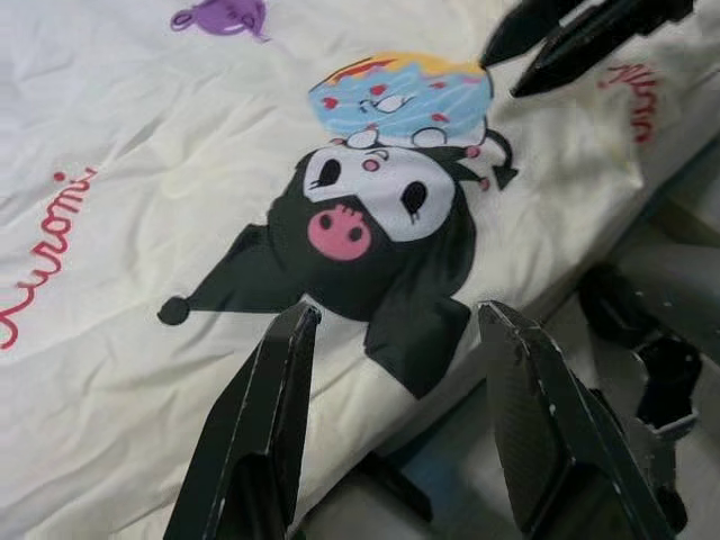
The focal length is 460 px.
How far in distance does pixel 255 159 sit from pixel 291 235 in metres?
0.086

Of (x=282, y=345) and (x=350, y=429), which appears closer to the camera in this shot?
(x=282, y=345)

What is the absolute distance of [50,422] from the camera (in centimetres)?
26.7

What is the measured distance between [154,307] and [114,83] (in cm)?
22.7

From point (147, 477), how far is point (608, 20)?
0.338 m

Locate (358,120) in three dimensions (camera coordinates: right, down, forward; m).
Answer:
(-0.005, -0.126, 0.374)

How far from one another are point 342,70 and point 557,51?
22.3 cm

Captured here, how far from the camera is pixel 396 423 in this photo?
0.294 meters

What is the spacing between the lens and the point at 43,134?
368mm

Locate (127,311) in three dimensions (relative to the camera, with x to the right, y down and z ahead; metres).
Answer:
(-0.153, 0.023, 0.297)

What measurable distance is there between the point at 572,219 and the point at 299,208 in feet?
0.692

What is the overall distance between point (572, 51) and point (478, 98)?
0.147 metres

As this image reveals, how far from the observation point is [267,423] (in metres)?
0.072

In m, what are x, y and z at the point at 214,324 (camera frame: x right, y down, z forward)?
(-0.094, 0.031, 0.289)

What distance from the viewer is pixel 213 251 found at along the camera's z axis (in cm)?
31.6

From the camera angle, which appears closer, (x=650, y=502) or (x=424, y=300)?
(x=650, y=502)

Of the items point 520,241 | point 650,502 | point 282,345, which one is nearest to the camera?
point 650,502

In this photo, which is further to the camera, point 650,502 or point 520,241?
point 520,241

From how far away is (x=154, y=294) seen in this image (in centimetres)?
30.2

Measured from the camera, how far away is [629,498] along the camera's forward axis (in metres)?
0.063

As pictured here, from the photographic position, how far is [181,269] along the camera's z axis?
31.1 cm

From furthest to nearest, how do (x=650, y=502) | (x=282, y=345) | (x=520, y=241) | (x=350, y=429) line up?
1. (x=520, y=241)
2. (x=350, y=429)
3. (x=282, y=345)
4. (x=650, y=502)

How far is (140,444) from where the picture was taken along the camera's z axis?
0.262 meters
